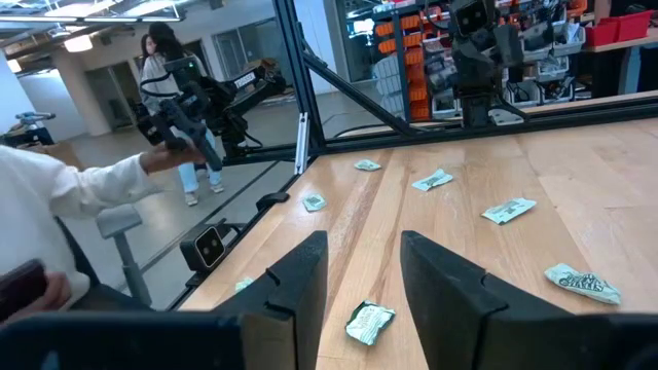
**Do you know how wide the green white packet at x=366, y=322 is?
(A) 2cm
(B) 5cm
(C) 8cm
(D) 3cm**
(D) 3cm

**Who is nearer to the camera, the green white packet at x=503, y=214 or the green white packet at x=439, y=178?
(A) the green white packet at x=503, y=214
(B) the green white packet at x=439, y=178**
(A) the green white packet at x=503, y=214

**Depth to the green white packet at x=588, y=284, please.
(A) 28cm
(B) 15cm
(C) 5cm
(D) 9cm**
(A) 28cm

